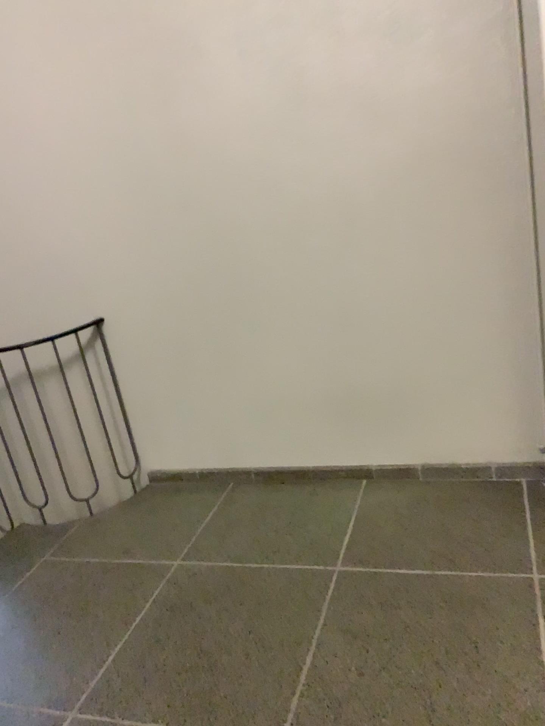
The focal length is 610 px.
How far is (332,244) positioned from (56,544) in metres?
1.85

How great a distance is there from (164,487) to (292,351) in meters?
1.03

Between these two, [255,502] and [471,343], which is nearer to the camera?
[471,343]

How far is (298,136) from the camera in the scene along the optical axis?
7.91ft

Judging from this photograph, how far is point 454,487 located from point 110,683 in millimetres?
1511

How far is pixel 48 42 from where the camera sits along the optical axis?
2627 mm

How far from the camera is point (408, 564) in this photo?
219cm

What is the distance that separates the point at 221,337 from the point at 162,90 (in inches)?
42.7

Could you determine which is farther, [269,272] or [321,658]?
[269,272]

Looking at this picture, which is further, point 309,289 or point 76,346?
point 76,346

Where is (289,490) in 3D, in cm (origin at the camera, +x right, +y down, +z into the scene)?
(9, 63, 284)

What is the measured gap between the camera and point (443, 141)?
225 cm

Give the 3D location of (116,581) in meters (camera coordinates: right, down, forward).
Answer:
(-0.62, 0.91, 2.43)

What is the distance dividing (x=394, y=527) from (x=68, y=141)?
219cm

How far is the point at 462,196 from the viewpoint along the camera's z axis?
2.29m

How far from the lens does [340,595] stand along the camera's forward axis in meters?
2.10

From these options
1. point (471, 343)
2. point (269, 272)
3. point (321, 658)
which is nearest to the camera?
point (321, 658)

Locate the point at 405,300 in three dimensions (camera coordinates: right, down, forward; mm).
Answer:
(554, -224, 2500)

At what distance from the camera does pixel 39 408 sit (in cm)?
299

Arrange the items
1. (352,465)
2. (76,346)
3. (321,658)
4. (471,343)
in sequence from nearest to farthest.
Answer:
(321,658)
(471,343)
(352,465)
(76,346)

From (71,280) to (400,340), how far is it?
161cm

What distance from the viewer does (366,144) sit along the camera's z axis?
2340mm

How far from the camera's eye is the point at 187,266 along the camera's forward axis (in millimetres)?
2768
